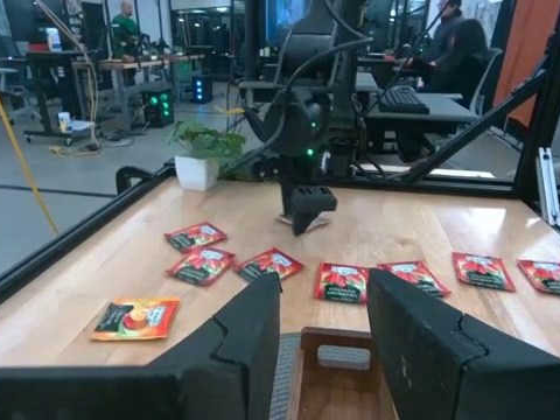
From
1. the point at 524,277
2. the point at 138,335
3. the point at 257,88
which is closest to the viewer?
the point at 138,335

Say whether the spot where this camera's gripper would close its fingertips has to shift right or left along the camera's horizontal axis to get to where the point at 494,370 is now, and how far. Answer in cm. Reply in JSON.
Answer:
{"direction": "right", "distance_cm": 1.8}

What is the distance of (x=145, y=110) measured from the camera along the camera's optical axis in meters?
5.19

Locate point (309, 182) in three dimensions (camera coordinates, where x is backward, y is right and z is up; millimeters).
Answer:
(-557, 44, 40)

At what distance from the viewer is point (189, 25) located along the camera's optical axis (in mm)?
4969

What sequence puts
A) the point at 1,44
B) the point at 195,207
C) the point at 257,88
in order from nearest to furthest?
the point at 195,207 → the point at 257,88 → the point at 1,44

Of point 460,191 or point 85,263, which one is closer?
point 85,263

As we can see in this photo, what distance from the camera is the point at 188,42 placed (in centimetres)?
504.3

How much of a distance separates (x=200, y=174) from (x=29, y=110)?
568.9cm

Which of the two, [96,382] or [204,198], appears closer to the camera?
[96,382]

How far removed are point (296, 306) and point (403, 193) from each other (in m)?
0.43

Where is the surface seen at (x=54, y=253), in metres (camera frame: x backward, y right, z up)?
(-0.501, -0.299, -0.058)

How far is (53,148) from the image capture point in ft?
14.14

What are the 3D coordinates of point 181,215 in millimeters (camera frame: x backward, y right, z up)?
(-644, -167, -9)

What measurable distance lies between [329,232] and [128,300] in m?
0.31

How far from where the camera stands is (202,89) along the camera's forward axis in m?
5.49

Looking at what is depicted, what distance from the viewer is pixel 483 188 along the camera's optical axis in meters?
0.75

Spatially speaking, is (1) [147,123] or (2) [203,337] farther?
(1) [147,123]

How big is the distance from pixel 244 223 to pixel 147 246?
156mm

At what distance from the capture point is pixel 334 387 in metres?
0.30

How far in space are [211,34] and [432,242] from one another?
17.098ft

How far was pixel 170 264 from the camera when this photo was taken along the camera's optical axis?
1.639 feet

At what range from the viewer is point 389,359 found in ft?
0.29

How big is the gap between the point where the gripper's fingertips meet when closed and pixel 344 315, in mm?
323

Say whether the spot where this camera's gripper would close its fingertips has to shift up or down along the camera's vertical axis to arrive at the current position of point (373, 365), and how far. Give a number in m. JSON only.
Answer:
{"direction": "down", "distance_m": 0.101}

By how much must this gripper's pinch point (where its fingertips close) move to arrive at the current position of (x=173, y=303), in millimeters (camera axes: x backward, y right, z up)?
(-310, -130, -84)

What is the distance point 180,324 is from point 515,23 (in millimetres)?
4386
